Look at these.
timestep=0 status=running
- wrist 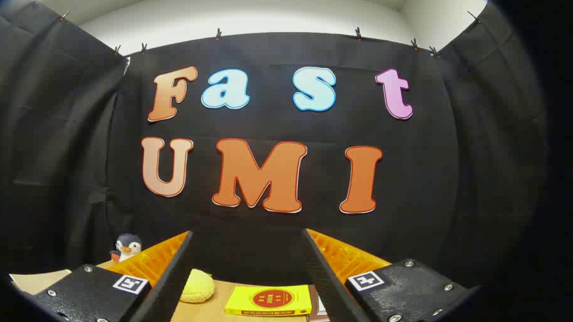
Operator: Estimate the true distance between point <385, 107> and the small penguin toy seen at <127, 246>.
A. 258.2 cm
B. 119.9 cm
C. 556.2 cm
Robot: B.
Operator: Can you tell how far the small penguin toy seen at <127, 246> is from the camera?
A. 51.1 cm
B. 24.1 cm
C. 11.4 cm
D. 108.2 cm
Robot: A.
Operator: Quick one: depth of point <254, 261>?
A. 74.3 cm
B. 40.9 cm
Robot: A.
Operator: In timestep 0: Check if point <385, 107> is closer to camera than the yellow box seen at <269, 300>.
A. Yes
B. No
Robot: B.
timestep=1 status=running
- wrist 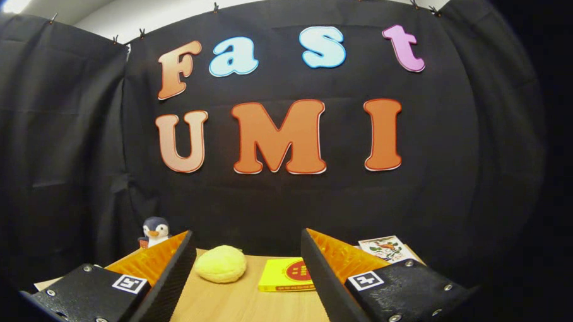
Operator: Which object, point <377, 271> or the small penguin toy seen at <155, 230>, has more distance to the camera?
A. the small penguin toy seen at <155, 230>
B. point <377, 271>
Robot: A.
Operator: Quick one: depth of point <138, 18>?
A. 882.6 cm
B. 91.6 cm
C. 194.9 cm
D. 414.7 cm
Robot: B.
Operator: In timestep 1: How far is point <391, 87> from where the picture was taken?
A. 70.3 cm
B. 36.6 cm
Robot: A.
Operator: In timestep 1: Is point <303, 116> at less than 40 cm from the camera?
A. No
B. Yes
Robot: A.
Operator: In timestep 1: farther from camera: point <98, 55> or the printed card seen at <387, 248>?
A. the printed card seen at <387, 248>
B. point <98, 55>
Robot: B.
